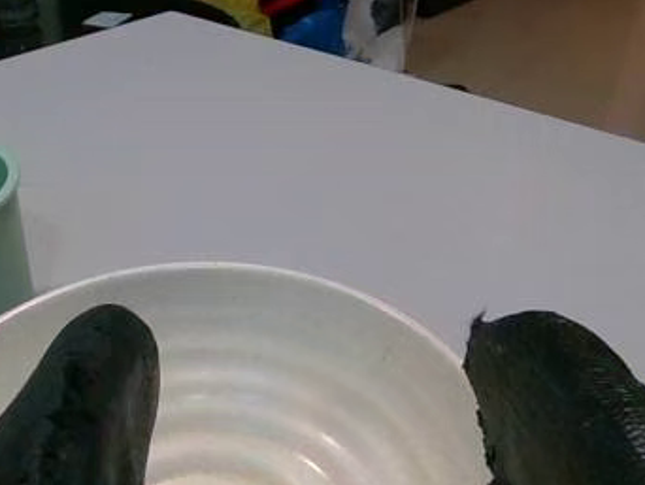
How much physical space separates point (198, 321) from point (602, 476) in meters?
0.196

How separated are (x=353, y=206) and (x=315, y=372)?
188mm

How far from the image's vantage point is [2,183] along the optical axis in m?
0.295

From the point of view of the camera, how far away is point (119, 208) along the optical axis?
1.353 feet

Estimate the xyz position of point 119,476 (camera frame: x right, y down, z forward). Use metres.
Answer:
(-0.020, 0.023, 0.074)

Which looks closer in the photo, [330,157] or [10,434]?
[10,434]

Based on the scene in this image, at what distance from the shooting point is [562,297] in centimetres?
36.6

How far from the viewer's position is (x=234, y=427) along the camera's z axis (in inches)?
9.96

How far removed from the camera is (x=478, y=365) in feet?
0.323

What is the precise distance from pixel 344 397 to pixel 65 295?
9.4 cm

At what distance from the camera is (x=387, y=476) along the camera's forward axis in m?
0.231

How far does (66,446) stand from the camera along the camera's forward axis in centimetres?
6.6

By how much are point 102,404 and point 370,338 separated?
174mm

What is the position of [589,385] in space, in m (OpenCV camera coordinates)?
(0.025, 0.014, 0.075)

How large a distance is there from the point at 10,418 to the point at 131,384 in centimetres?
1.6

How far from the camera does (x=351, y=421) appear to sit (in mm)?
244

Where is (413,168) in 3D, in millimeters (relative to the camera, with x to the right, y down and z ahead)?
(53, -43, 468)

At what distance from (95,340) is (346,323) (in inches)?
6.62

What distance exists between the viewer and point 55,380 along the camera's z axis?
72mm

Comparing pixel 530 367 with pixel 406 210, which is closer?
pixel 530 367
